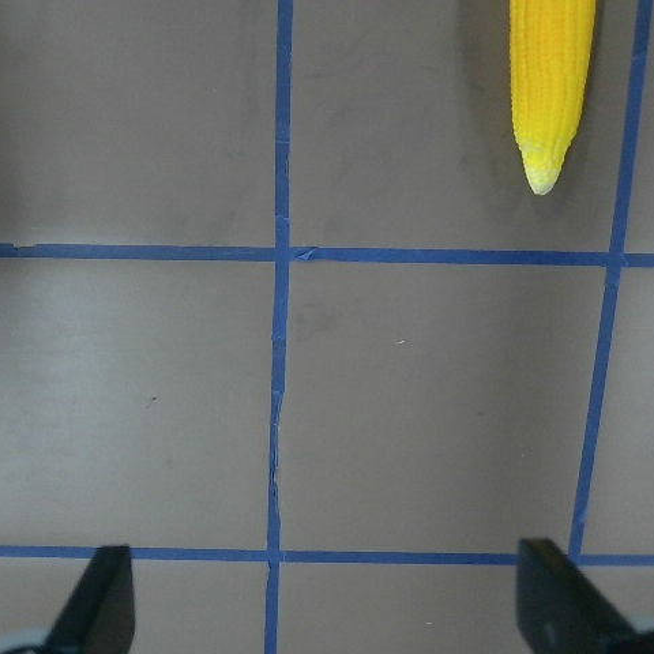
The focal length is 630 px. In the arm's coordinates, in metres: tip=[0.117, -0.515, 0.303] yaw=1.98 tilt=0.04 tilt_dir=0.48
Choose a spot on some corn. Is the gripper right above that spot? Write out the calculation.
Corn: pixel (551, 30)
Spot straight below the gripper: (292, 346)
Error right in the image: about 0.157 m
Error up in the image: about 0.198 m
Image right, in the arm's axes = (cos(yaw), sin(yaw)) = (cos(1.98), sin(1.98)) = (-0.398, 0.917)
Image up, in the arm's axes = (-sin(yaw), cos(yaw)) = (-0.917, -0.398)
Move = error right * image right + error up * image up = 0.157 * (-0.398, 0.917) + 0.198 * (-0.917, -0.398) = (-0.244, 0.065) m
Goal = tip + move = (0.117, -0.515) + (-0.244, 0.065) = (-0.127, -0.450) m
Distance to move = sqrt((-0.244)^2 + 0.065^2) = 0.253 m
Lined up (within 0.02 m)? 0.253 >= 0.02, so no
